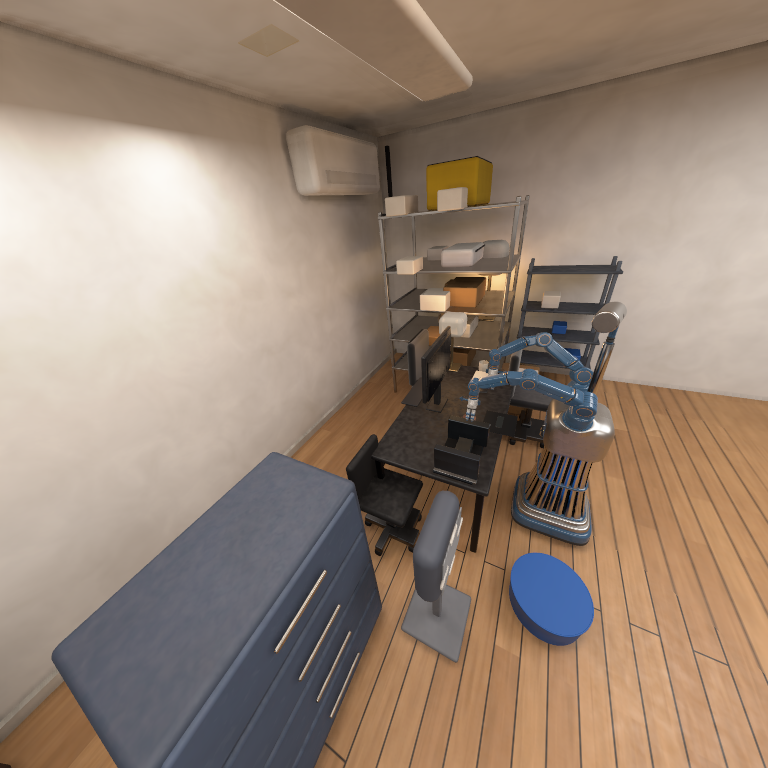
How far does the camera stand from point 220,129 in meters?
2.000

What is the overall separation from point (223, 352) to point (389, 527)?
76.81 inches

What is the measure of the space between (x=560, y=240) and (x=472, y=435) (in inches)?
112.76

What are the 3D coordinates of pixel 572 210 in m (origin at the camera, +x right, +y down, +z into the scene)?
(2.111, -1.943, 3.140)

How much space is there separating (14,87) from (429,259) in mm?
3203

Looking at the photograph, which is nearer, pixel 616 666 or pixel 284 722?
pixel 284 722

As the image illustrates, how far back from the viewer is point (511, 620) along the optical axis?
68.94 inches

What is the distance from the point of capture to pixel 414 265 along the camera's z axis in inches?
113.79

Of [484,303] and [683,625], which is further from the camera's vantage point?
[484,303]

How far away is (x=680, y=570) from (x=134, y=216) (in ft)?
13.633

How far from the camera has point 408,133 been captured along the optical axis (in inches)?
136.78

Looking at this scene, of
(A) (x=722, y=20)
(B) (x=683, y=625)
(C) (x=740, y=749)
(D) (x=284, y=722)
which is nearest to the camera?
(D) (x=284, y=722)

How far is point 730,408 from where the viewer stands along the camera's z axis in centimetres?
314.9

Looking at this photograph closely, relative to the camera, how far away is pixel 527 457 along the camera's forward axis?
111.51 inches

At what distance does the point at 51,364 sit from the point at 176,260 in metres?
0.913

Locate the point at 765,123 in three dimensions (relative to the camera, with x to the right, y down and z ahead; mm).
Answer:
(3169, -2164, 2329)

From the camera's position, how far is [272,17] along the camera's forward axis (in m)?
1.337

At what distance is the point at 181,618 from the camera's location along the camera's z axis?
33.22 inches

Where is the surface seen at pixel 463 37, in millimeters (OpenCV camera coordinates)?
(474, -2065, 1671)

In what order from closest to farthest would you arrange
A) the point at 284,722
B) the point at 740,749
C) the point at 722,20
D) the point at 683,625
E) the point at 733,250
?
the point at 284,722, the point at 740,749, the point at 683,625, the point at 722,20, the point at 733,250

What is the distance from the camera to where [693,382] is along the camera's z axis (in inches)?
134.51

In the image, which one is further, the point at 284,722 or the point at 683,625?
the point at 683,625

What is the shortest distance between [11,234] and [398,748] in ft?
10.052
